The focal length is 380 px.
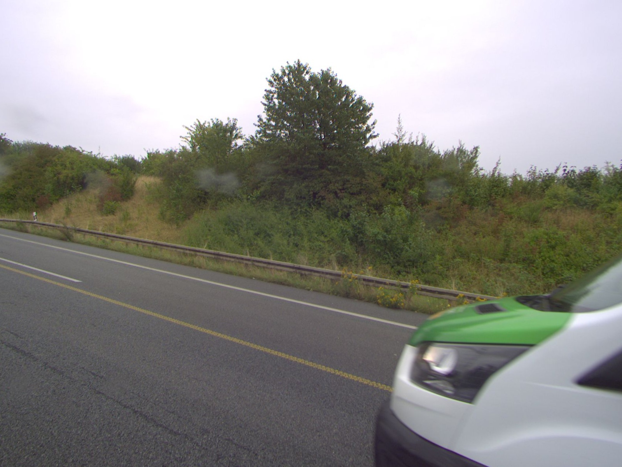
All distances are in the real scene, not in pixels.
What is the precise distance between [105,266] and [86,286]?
4225 millimetres

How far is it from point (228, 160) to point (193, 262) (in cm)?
1421

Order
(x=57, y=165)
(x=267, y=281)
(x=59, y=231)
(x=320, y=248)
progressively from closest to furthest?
(x=267, y=281)
(x=320, y=248)
(x=59, y=231)
(x=57, y=165)

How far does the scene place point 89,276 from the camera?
31.0ft

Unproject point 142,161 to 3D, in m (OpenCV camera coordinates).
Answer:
(-19.60, -8.04, 43.86)

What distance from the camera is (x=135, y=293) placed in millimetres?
8053

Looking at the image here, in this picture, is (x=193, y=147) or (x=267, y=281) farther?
(x=193, y=147)

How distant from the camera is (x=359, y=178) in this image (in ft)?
69.9

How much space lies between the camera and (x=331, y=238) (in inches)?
766

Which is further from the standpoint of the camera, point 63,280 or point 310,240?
point 310,240

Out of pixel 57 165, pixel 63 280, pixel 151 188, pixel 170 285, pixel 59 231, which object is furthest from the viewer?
pixel 57 165

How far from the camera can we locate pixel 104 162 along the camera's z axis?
37.4 m

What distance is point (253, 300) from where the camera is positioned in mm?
9412

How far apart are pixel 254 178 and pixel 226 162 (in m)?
5.83

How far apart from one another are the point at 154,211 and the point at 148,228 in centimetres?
334

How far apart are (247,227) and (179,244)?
13.5ft

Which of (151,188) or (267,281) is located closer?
(267,281)

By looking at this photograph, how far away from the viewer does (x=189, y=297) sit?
855 centimetres

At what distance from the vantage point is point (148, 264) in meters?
14.5

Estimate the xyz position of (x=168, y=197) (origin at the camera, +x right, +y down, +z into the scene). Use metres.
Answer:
(-10.99, -2.65, 29.20)

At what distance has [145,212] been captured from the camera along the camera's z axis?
2821 centimetres

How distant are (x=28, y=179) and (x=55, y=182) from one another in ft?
7.73

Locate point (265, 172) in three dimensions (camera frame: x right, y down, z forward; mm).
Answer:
(-2931, -3781, 24568)
